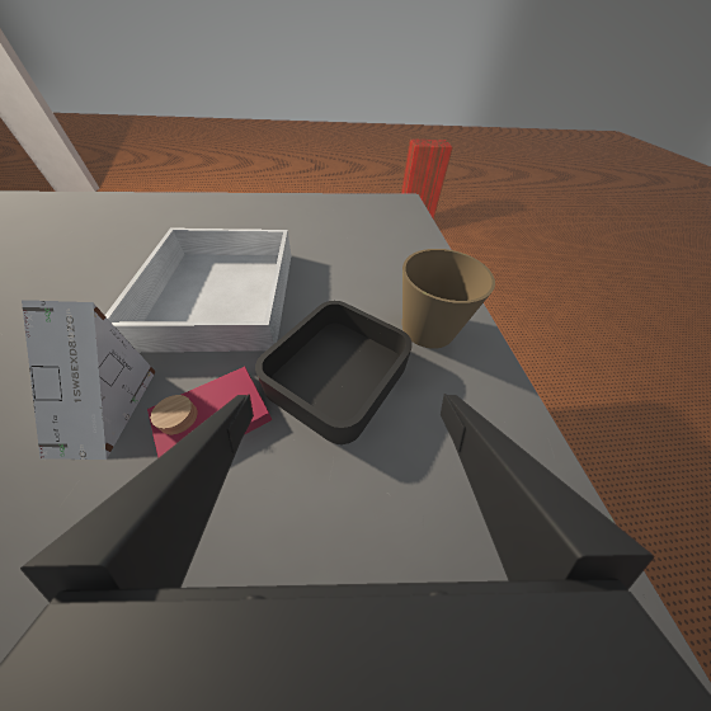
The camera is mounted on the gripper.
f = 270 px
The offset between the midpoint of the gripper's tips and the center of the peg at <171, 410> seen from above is 0.148m.
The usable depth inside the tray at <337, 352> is 0.029m.
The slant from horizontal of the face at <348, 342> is 0°.
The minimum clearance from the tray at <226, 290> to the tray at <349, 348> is 0.018m.
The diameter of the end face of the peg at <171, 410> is 0.030m.
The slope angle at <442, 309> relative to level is 80°.
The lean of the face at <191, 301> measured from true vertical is 90°.
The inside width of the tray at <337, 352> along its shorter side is 0.099m.
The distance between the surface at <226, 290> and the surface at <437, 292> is 0.268m.
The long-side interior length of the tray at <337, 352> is 0.114m.
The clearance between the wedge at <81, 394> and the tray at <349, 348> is 0.111m.
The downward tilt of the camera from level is 51°.
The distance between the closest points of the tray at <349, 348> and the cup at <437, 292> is 0.019m.
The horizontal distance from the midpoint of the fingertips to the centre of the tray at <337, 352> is 0.100m.
